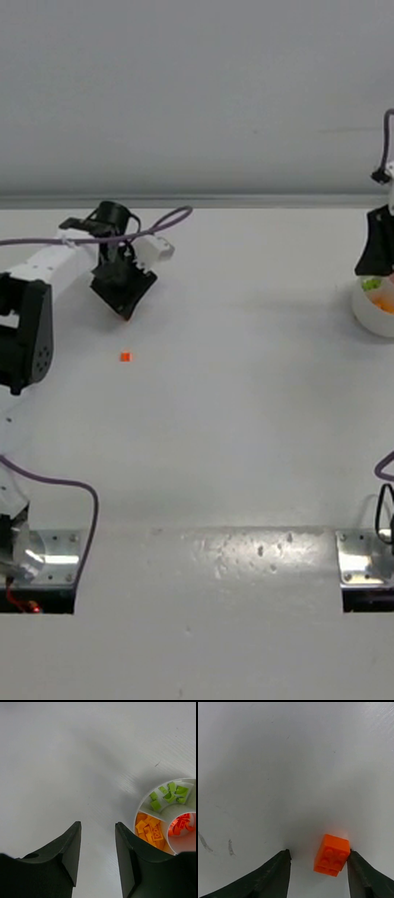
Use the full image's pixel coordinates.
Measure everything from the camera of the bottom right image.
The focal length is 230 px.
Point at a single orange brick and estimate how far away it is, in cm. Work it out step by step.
Pixel: (332, 854)
Opposite edges: (326, 874), (338, 837)
Size in the image = √((338 − 326)² + (874 − 837)²) = 39 px
Physical size ≈ 2.5 cm
Depth = focal length × physical size / size in the image = 230 × 2.5 / 39 = 14.7 cm
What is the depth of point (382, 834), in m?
0.142
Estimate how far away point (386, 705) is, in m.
0.106
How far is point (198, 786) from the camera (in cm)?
12.7
